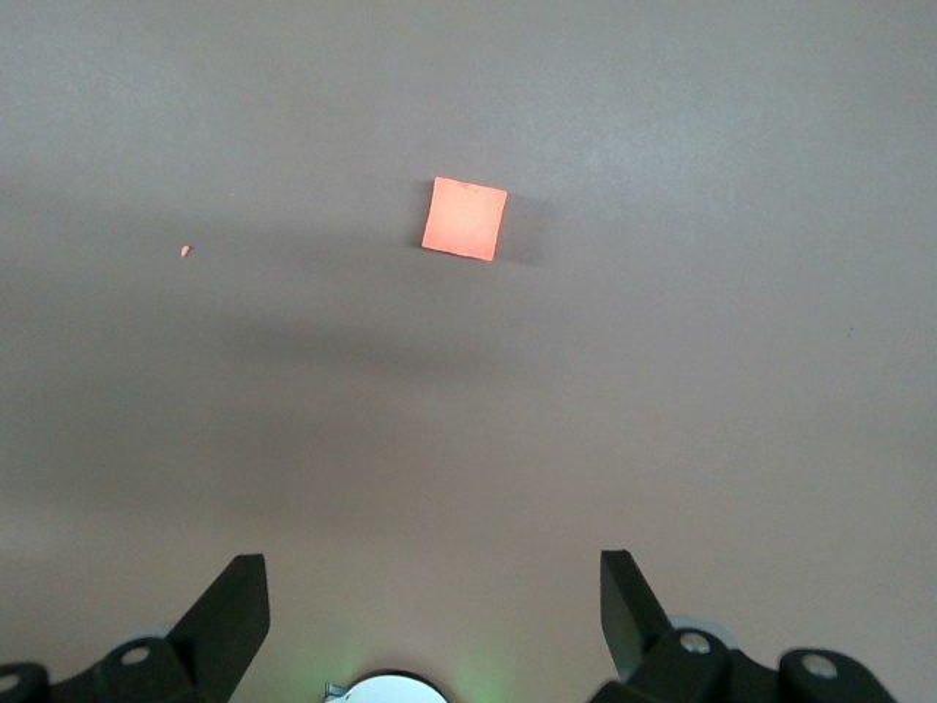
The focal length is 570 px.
How far are the tips of the gripper jaws from the orange block at x=464, y=218 (centimeters)? -> 36.8
